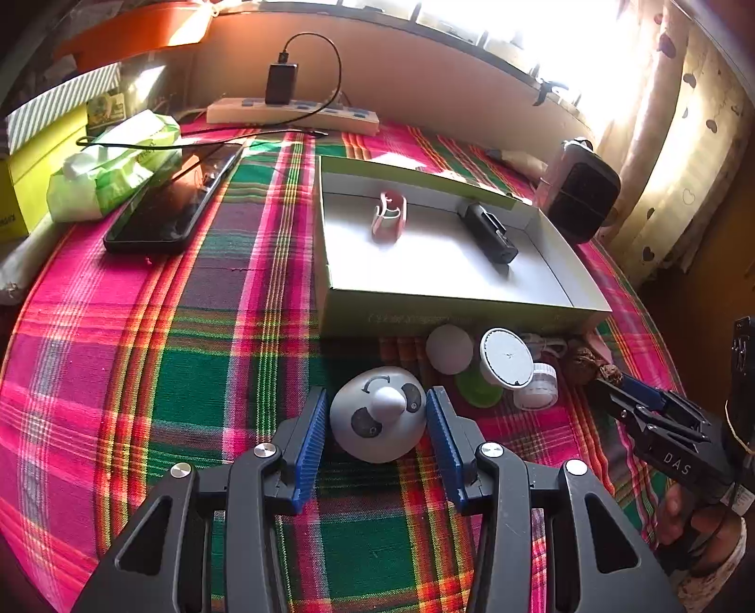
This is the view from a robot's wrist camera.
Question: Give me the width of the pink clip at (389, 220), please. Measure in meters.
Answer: 0.023 meters.

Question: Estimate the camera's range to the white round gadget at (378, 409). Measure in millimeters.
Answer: 108 millimeters.

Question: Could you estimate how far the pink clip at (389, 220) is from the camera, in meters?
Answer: 0.202 meters.

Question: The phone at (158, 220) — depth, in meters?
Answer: 0.150 meters.

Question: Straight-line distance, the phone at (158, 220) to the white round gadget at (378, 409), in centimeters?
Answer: 18.8 centimeters.

